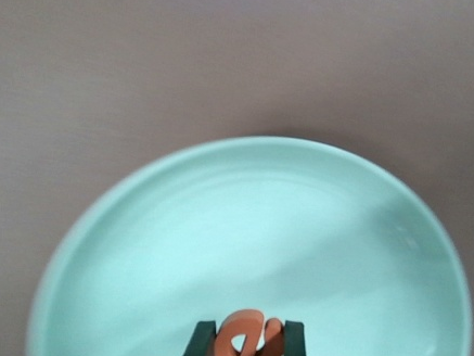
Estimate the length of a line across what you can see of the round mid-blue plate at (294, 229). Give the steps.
Actual size ≈ 17.9 cm
Edge pixels: (49, 264), (465, 279)
Size in pixels = √((465 − 49)² + (279 − 264)²) = 416 px
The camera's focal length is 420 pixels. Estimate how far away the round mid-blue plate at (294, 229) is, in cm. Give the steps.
Depth = focal length × actual size / size in pixels = 420 × 17.9 / 416 = 18.1 cm
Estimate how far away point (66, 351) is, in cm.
18.5
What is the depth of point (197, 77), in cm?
19.0
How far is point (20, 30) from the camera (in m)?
0.177
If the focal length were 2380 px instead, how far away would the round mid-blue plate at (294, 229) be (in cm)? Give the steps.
Depth = focal length × actual size / size in pixels = 2380 × 17.9 / 416 = 102.4 cm
